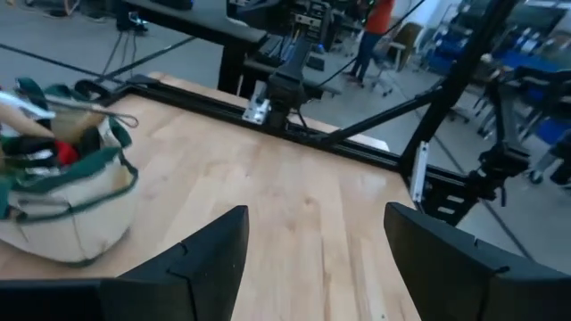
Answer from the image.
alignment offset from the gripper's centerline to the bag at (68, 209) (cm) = left: 22.0 / down: 7.9
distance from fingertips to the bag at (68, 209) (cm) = 27.4
